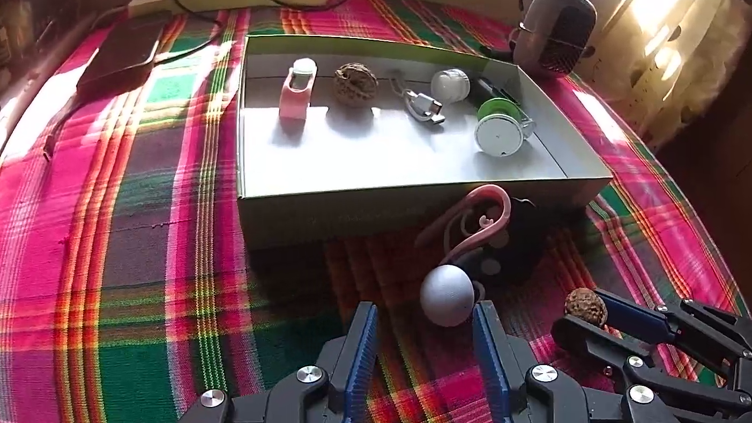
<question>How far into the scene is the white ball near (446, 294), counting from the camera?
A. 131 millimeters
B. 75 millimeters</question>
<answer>A.</answer>
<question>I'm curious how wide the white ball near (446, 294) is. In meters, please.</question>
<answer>0.023 meters</answer>
